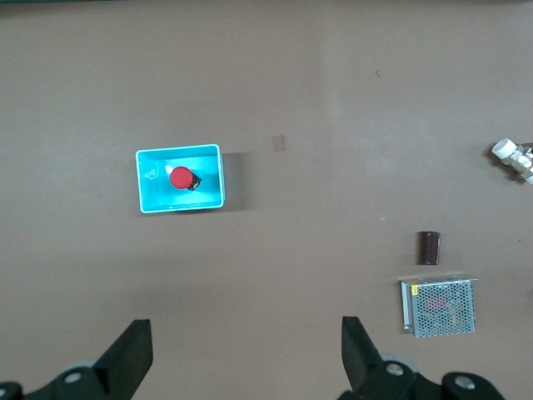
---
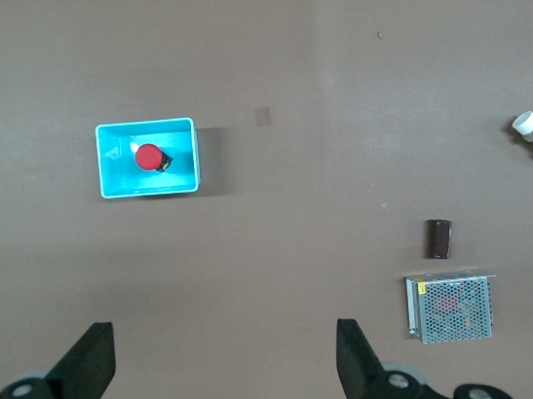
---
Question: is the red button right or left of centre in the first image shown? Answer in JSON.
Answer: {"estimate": "left"}

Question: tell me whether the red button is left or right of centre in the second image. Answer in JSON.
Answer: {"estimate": "left"}

